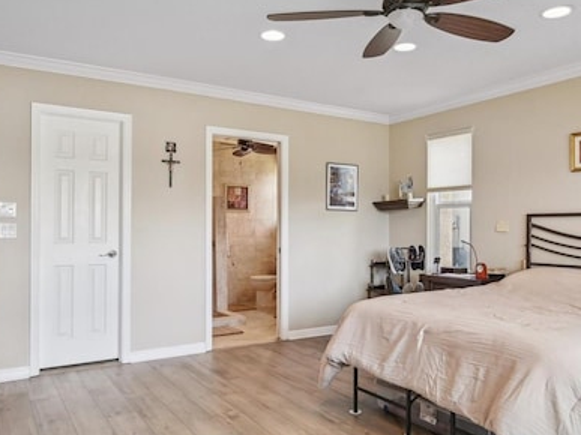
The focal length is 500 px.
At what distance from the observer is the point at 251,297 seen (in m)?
7.83

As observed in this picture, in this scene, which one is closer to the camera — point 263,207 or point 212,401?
point 212,401

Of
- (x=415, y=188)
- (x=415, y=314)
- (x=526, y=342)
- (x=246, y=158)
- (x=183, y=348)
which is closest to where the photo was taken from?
(x=526, y=342)

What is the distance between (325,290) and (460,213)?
1709 mm

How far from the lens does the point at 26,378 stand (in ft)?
13.4

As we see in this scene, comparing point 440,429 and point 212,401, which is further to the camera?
point 212,401

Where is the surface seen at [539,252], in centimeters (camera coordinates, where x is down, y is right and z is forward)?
(31, 219, 431)

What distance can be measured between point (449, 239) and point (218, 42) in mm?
3187

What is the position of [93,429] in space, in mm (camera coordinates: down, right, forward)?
(1263, -1163, 3067)

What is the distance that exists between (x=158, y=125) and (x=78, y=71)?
0.77 m

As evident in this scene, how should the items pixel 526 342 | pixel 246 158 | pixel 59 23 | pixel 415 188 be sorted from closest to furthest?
pixel 526 342, pixel 59 23, pixel 415 188, pixel 246 158

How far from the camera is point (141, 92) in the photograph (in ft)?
15.2

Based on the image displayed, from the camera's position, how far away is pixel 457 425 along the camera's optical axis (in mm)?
2854

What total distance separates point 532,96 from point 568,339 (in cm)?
295

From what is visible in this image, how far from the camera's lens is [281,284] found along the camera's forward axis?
17.8ft

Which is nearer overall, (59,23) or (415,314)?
(415,314)

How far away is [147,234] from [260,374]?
5.28 feet

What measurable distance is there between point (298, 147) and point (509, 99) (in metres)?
2.19

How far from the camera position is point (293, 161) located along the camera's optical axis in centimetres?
547

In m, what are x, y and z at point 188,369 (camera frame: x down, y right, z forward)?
(1.28, -0.85, 4.29)

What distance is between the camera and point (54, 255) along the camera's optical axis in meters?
4.32

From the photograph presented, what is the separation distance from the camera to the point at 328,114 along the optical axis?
18.7 feet

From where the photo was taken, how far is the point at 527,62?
4.01 meters
